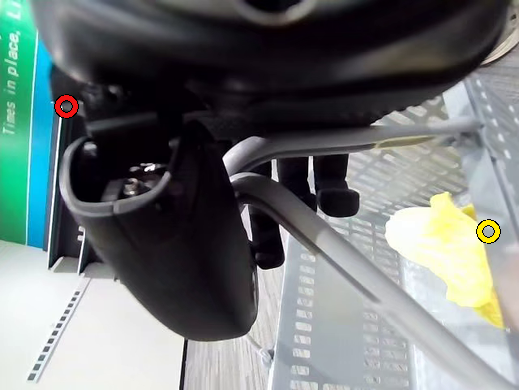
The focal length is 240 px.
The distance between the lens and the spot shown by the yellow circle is 5.9 in.
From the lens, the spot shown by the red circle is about 2.5 in away.
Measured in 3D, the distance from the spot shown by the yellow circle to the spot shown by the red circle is 8.4 in.
